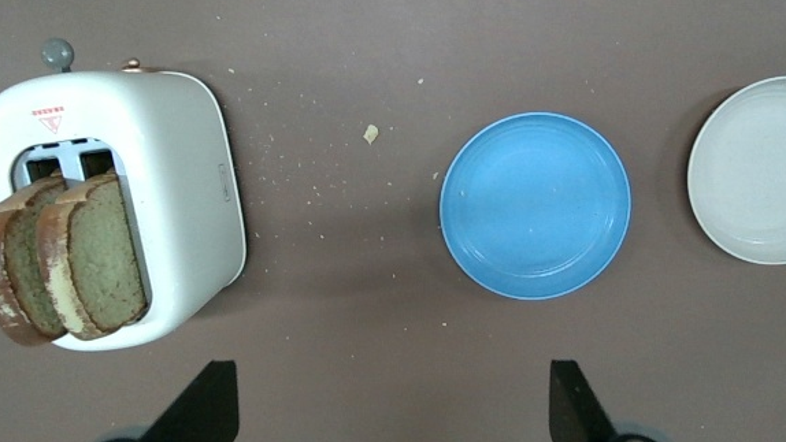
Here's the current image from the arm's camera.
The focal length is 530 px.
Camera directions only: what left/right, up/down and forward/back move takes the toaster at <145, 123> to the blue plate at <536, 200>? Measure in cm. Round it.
right 33 / down 7 / forward 16
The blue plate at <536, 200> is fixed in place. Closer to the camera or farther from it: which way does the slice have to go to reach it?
farther
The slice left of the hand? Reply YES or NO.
YES
